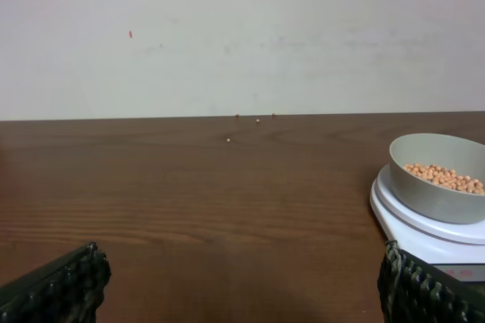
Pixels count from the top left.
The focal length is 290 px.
> lateral offset of the bowl at (454, 206) from the gripper fingers? No need to be exact. Reply in plain English.
My estimate is 19 cm right.
> If the gripper moves 20 cm in the direction it points, is it still short of the white scale at (480, 251), or not?
No.
> Determine if the end effector, advanced 9 cm along its pointing direction, would still be short of the bowl at (454, 206).
Yes.
> Sideways, where's the white scale at (480, 251) compared to the fingertips? No need to be exact. Reply in plain English.
My estimate is 22 cm right.
